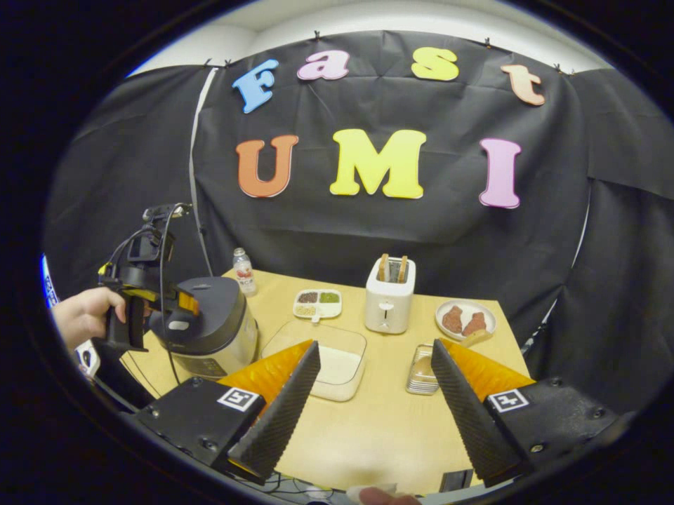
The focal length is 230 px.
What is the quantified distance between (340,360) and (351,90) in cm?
108.7

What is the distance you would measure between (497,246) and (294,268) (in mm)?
878

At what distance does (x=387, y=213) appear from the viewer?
2.749ft

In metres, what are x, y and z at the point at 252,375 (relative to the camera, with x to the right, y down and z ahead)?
(-0.045, 0.068, 0.092)

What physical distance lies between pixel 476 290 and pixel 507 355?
17.03 inches

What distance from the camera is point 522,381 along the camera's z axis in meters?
0.060

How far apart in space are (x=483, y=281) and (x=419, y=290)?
278 millimetres

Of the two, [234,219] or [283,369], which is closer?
[283,369]

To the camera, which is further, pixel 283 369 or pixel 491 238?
pixel 491 238

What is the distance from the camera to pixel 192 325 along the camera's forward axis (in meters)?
0.346

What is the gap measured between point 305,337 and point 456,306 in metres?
0.490

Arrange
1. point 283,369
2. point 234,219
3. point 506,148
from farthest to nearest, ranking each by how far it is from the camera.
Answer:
point 234,219 → point 506,148 → point 283,369

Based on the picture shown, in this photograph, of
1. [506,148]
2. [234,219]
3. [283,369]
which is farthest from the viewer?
[234,219]

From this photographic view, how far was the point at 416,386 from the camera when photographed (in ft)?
1.205

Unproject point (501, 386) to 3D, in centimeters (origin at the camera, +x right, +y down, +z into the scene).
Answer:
(6.9, 6.8, 6.3)

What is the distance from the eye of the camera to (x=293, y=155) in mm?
862

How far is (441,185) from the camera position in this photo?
73.7cm

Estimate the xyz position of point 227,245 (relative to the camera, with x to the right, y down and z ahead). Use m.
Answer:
(-0.552, -0.043, 1.036)

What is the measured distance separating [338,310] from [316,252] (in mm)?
355

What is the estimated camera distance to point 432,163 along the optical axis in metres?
0.726

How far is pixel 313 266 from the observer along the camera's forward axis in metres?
1.003

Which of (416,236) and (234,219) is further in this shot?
(234,219)

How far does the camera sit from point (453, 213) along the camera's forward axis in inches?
29.42
